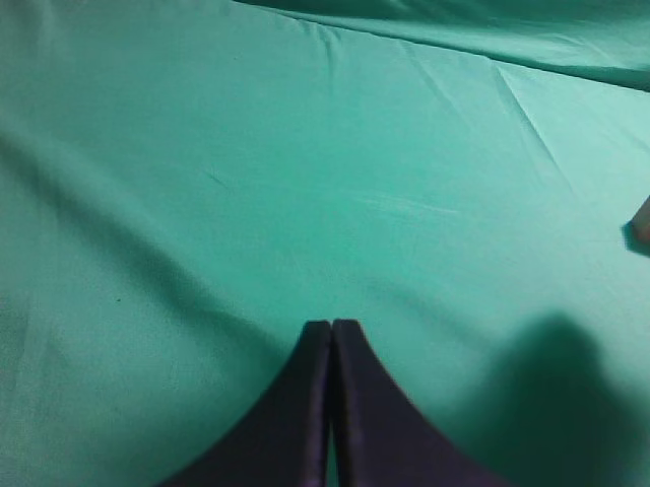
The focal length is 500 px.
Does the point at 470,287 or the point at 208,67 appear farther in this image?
the point at 208,67

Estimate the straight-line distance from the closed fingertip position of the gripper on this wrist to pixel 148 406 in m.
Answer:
0.120

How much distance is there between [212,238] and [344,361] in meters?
0.196

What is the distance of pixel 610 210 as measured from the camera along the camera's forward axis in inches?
14.49

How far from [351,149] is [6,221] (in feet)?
0.710

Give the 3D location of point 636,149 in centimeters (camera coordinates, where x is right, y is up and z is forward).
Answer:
(26.8, 6.7, 43.4)

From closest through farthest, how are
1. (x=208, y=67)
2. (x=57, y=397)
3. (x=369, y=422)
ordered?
(x=369, y=422)
(x=57, y=397)
(x=208, y=67)

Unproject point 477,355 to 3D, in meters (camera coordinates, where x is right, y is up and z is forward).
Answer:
(0.078, -0.066, 0.255)

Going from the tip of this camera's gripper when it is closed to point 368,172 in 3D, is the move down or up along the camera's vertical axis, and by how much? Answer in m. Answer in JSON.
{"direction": "up", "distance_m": 0.069}

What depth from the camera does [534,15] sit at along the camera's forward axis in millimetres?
506

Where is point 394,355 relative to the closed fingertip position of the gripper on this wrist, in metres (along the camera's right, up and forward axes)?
(0.032, -0.031, 0.125)

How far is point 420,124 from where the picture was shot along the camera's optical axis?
401 mm

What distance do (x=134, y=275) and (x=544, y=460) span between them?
209mm

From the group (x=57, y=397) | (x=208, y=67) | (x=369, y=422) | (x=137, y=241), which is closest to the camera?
(x=369, y=422)

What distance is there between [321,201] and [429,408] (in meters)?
0.140

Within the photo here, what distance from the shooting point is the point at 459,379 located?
24.3 centimetres

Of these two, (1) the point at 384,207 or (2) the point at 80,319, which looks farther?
(1) the point at 384,207

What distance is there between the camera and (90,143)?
324 mm

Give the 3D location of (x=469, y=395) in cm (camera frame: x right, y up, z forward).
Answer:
(6.9, -8.0, 23.8)

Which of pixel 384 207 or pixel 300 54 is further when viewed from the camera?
pixel 300 54

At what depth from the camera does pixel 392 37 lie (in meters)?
0.503

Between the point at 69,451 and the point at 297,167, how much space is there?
207 mm

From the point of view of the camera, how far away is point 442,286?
28.2cm

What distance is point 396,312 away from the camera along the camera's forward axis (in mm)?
264

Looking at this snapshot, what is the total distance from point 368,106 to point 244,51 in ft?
0.419

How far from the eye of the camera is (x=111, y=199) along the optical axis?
28.5 cm

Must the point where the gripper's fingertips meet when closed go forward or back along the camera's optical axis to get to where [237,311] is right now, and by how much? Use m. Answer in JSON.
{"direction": "forward", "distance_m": 0.123}
